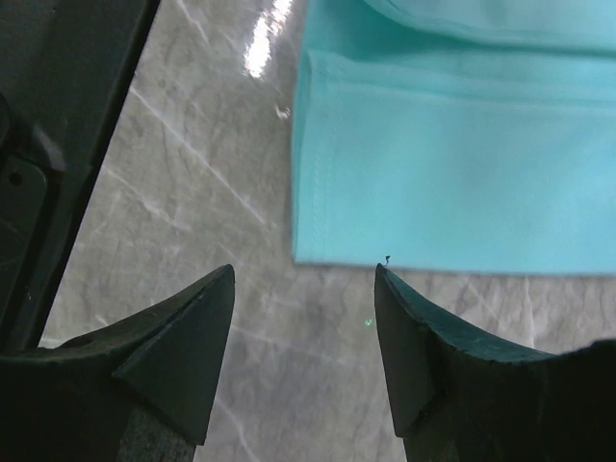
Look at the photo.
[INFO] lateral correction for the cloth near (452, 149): right
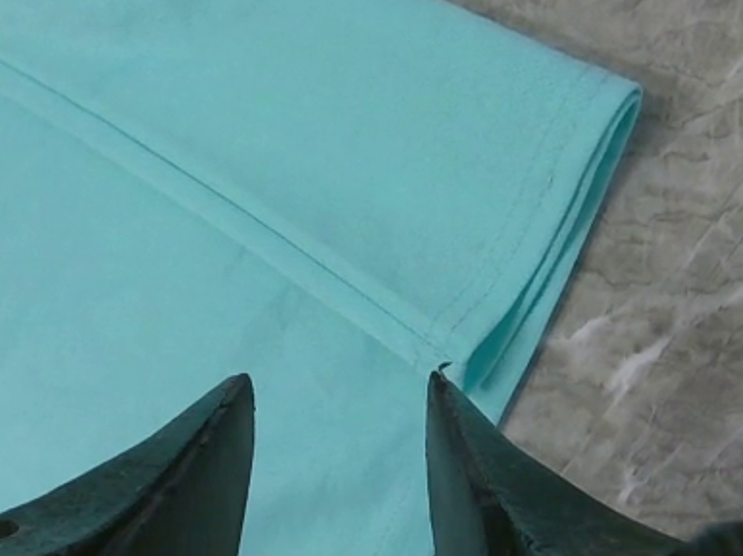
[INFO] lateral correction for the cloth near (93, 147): left
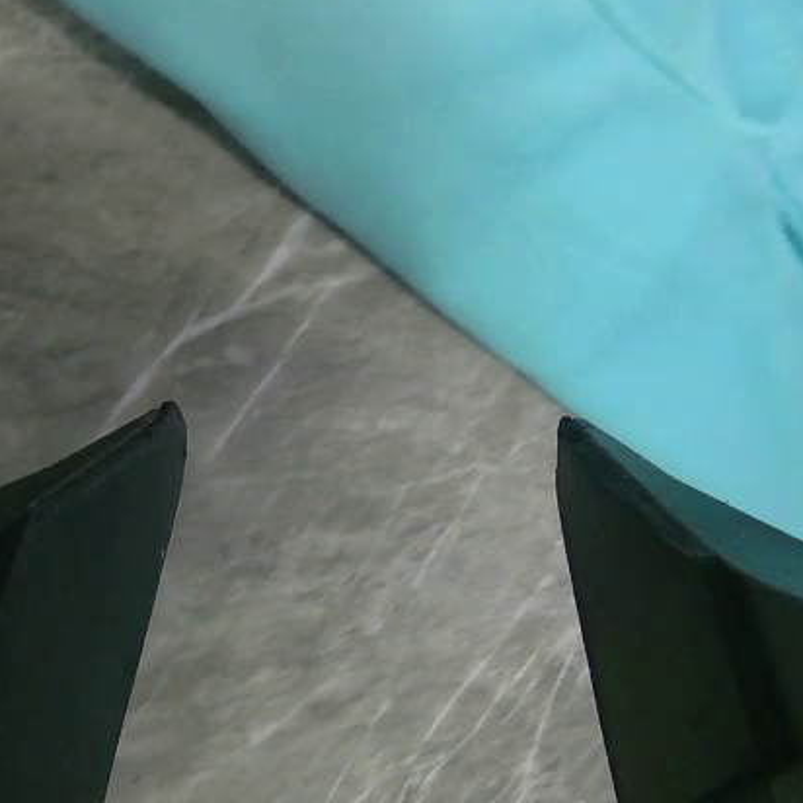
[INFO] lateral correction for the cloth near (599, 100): right
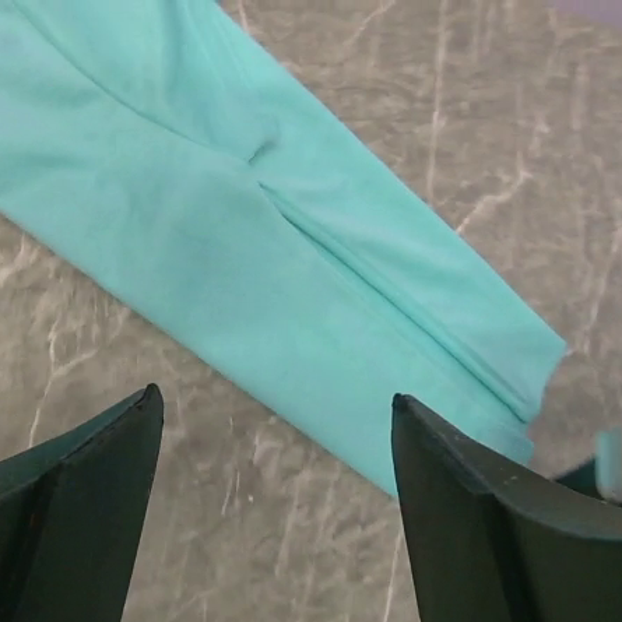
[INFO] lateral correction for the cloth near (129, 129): left
